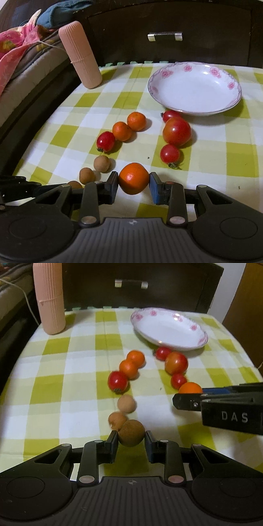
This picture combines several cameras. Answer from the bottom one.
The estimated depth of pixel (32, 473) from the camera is 0.055m.
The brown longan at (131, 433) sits 0.145m from the camera.
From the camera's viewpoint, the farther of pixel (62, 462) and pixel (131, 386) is pixel (131, 386).
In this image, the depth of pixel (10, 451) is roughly 0.152m.
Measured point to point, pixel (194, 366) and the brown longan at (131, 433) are 0.220m apart.
